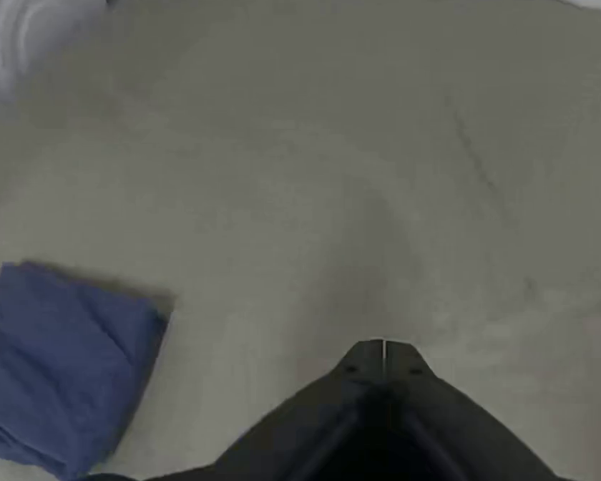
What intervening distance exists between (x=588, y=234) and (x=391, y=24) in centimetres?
52.2

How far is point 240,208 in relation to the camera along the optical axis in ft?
1.381

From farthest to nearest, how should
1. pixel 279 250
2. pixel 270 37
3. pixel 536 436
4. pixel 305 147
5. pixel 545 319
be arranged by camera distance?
pixel 270 37 → pixel 305 147 → pixel 279 250 → pixel 545 319 → pixel 536 436

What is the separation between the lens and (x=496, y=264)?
0.345m

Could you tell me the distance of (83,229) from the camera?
430mm

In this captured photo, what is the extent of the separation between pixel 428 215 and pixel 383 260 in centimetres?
7.1

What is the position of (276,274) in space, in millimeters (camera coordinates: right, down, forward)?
(-22, 31, 371)

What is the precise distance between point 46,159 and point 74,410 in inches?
14.86

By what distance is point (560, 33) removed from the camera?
0.620 m

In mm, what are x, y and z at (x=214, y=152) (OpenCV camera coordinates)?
(-106, -102, 476)

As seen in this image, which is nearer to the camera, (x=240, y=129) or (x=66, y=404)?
(x=66, y=404)

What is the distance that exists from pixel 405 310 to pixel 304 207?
0.482 ft

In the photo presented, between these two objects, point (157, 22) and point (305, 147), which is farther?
point (157, 22)

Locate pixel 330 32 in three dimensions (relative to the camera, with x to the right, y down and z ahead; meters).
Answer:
(0.043, -0.364, 0.650)

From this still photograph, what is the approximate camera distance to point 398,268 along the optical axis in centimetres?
35.8

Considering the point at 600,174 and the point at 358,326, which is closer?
the point at 358,326

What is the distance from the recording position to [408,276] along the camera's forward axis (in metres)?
0.352

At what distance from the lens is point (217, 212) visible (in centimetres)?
42.1

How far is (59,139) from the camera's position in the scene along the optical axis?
21.08 inches

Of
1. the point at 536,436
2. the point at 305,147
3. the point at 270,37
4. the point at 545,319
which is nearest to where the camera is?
the point at 536,436

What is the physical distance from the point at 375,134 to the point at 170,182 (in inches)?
9.77

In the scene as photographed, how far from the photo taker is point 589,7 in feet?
2.354

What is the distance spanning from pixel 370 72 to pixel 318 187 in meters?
0.244
